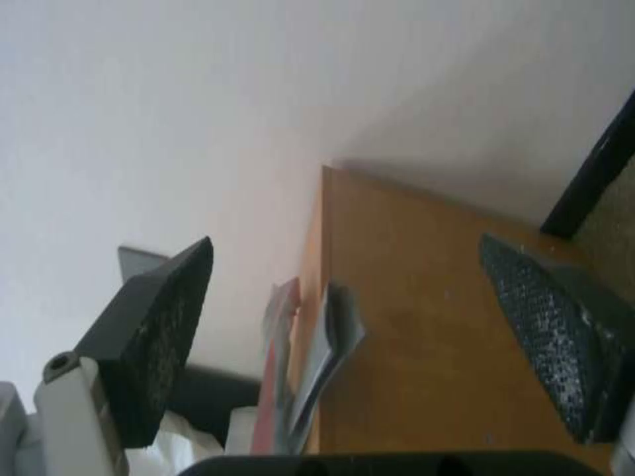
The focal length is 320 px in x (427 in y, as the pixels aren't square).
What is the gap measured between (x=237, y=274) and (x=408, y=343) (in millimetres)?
371

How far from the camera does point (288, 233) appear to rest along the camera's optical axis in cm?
55.2

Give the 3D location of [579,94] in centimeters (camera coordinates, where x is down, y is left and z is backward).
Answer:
(-14.7, -35.6, -43.3)

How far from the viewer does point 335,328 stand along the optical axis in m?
0.25

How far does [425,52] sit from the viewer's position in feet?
1.34

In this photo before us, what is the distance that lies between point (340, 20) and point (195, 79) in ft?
0.66

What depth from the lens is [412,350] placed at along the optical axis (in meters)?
0.32

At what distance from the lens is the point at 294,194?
513 mm

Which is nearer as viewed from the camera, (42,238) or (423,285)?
(423,285)

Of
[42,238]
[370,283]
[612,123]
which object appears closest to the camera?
[370,283]

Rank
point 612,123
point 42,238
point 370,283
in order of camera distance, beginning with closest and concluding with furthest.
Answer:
point 370,283
point 612,123
point 42,238

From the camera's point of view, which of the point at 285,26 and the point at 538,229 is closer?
the point at 285,26

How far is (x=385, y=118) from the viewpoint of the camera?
1.478ft

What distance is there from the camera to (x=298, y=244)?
1.846 feet

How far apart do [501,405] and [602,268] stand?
1.072 ft

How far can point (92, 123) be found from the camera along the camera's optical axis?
0.46 m

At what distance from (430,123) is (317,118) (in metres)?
0.16

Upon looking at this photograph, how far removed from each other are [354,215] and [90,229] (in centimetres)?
46.5

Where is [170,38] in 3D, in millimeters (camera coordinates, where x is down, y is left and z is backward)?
(-190, 188, -403)

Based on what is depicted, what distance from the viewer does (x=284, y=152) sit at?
1.570ft

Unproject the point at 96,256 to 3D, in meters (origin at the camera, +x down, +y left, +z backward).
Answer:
(0.027, 0.411, -0.585)

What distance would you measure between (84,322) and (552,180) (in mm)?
911

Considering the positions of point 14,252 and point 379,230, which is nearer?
point 379,230
